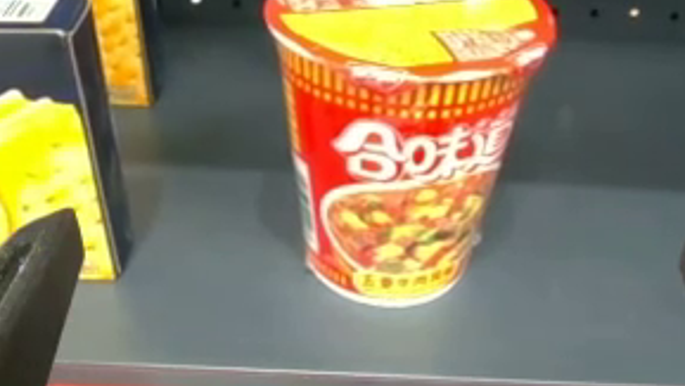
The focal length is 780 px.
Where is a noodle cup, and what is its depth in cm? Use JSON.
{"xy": [411, 39], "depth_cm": 22.6}
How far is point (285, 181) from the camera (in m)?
0.341
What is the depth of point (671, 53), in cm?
44.4
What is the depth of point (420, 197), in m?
0.248
